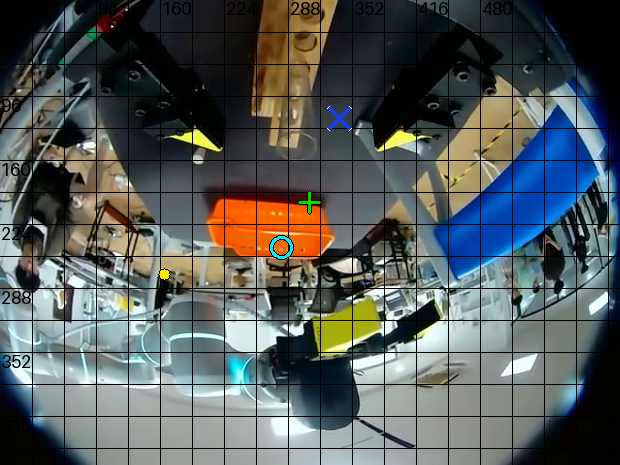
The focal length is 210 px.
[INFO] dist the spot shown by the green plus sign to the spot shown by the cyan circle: 16.0 cm
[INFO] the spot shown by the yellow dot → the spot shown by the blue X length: 498.4 cm
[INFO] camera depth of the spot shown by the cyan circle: 57.8 cm
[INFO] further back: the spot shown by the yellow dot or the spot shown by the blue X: the spot shown by the yellow dot
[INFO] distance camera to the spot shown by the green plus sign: 50.1 cm
